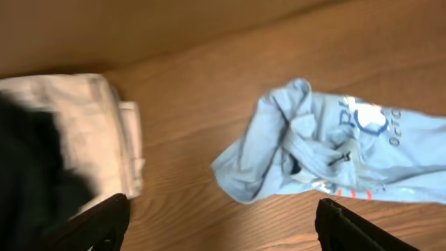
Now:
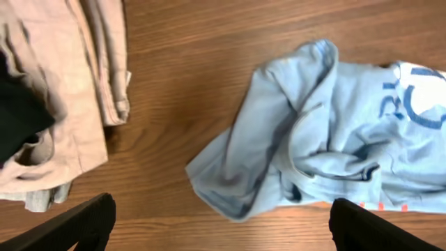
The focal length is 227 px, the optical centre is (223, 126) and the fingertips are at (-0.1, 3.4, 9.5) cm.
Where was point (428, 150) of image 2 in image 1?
[374, 150]
